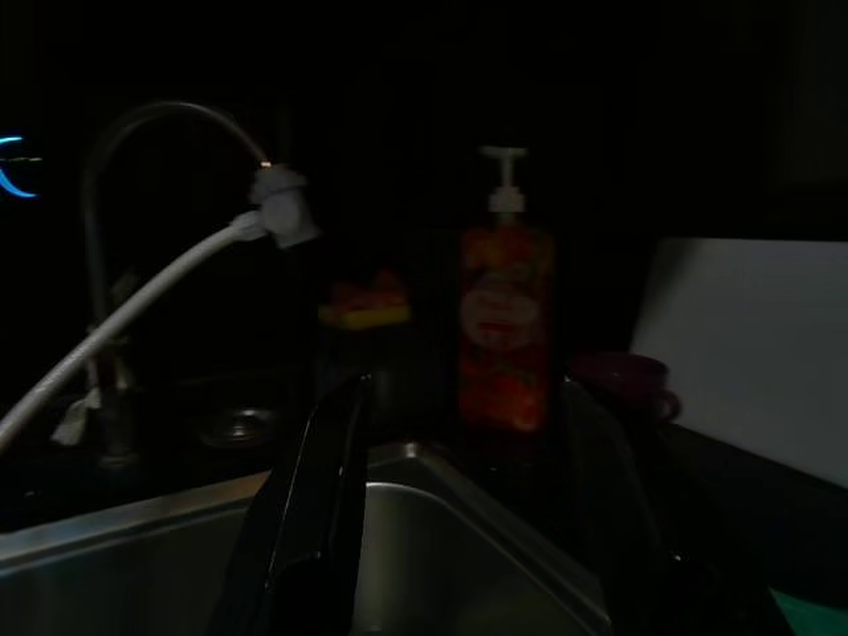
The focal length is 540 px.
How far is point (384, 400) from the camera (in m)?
0.56
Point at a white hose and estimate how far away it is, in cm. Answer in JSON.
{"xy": [163, 281], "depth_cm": 36.4}
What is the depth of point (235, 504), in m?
0.46
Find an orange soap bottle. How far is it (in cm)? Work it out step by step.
Pixel: (508, 257)
Edges: (502, 429), (510, 148)
Size in pixels = √((510 - 502)² + (429 - 148)²) = 281 px
True size ≈ 27.0 cm
Distance = focal length × true size / size in pixels = 540 × 27.0 / 281 = 51.9 cm
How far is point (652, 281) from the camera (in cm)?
59.7
